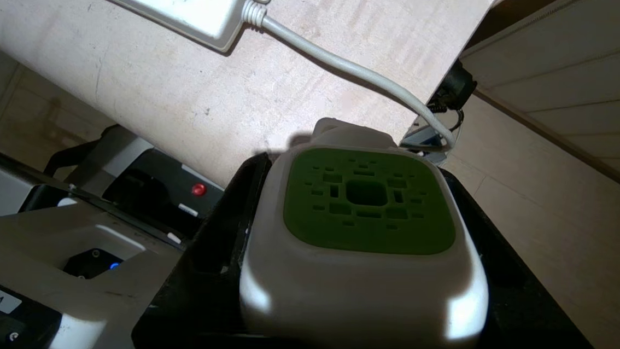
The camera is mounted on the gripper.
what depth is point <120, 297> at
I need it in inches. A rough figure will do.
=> 12
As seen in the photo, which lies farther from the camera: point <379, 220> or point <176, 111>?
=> point <176, 111>
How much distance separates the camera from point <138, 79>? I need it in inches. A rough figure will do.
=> 9
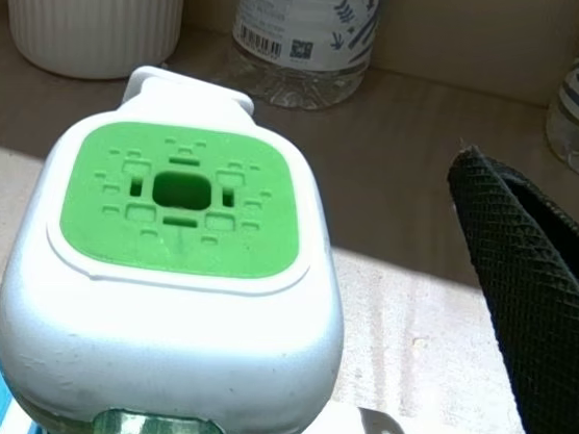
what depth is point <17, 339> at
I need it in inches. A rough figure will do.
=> 3
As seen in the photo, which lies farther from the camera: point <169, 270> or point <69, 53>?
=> point <69, 53>
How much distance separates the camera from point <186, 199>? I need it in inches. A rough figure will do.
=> 4
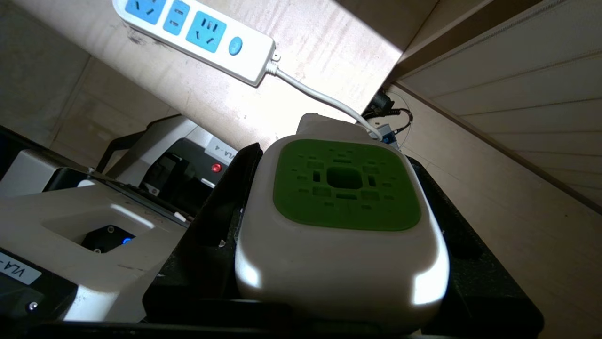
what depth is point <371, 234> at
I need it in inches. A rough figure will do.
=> 3
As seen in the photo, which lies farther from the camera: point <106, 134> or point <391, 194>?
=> point <106, 134>
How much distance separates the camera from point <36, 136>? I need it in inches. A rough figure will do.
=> 43
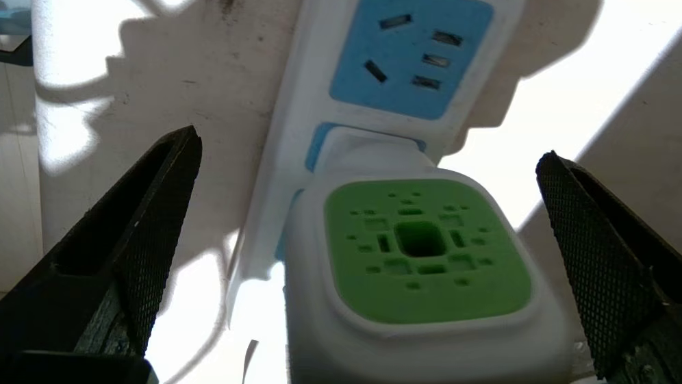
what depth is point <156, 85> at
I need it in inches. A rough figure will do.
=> 6
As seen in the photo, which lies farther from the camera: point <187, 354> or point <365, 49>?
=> point <187, 354>
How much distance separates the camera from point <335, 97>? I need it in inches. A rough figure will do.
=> 5
